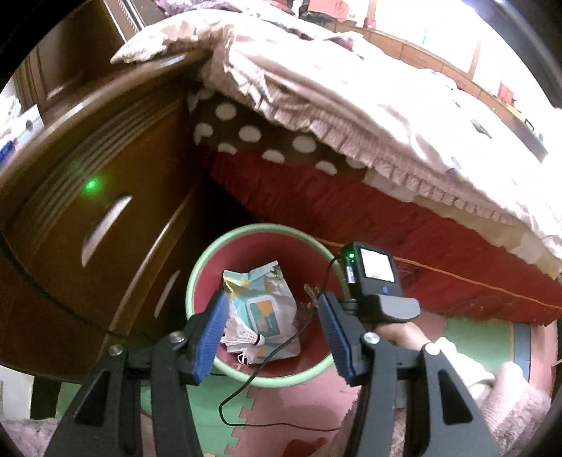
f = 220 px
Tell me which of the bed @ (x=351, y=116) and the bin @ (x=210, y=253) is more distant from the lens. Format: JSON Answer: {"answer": "bin"}
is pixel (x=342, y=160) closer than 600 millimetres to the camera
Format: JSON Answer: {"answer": true}
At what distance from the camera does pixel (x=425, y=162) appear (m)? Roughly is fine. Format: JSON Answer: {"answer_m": 0.22}
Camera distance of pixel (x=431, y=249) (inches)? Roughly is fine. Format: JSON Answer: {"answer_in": 14}
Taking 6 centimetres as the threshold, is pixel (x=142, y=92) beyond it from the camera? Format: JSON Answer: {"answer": true}
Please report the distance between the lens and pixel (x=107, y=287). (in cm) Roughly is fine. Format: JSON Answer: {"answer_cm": 20}
